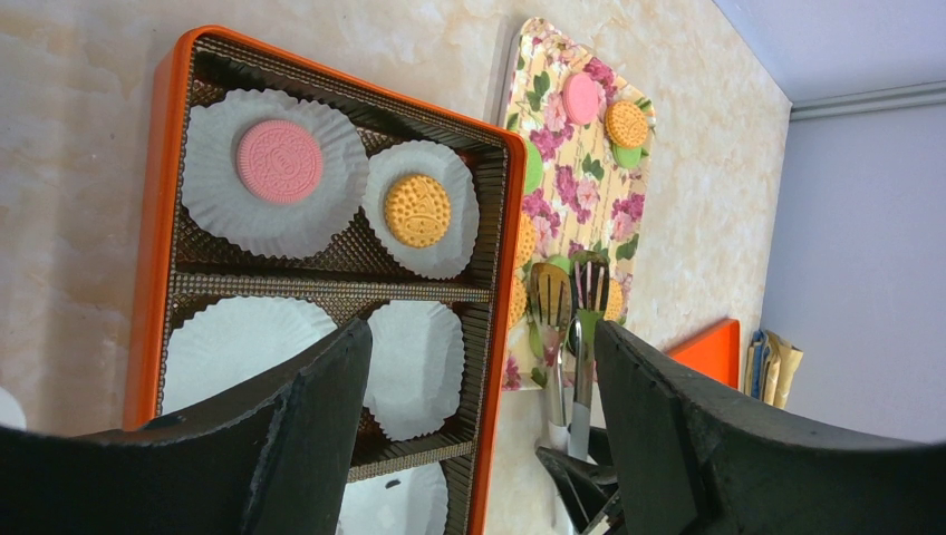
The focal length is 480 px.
[request] Is the pink cookie near <280, 161> within reach for the gripper fingertips if they can only go 0.1 m in a straight line?
[reply] no
[request] Name the horizontal side of the orange cookie near <417, 210>, as seen in the picture, where the gripper is.
[reply] right
